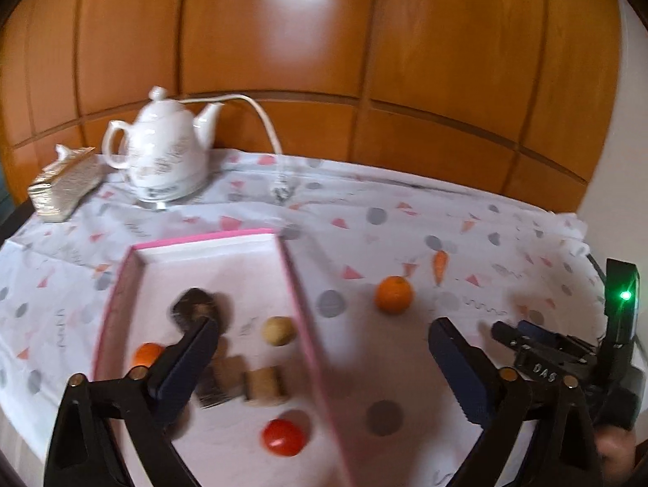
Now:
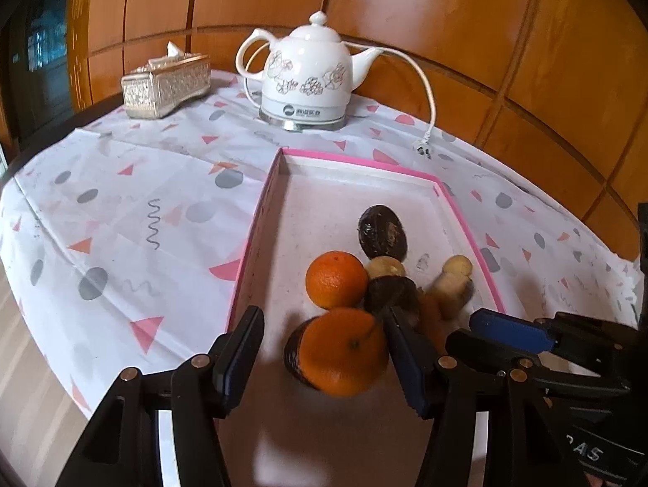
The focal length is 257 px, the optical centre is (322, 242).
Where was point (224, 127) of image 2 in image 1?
[107, 222]
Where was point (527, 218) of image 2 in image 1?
[412, 223]
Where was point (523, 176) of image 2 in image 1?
[414, 173]
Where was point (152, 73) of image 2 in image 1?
[48, 182]
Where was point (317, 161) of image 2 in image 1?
[163, 248]
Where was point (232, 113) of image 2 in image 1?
[115, 204]
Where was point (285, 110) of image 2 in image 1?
[150, 193]
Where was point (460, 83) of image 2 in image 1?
[317, 102]
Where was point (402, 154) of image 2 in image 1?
[247, 210]
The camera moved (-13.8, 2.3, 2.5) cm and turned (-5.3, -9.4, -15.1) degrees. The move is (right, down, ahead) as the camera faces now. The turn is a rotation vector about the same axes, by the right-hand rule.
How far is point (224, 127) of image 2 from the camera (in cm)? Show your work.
Match in image 1: (107, 222)
Lens distortion: too large to triangulate
Estimated depth ≈ 34.1 cm
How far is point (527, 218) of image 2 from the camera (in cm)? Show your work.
Match in image 1: (412, 223)
Lens distortion: too large to triangulate
Estimated depth ≈ 32.9 cm
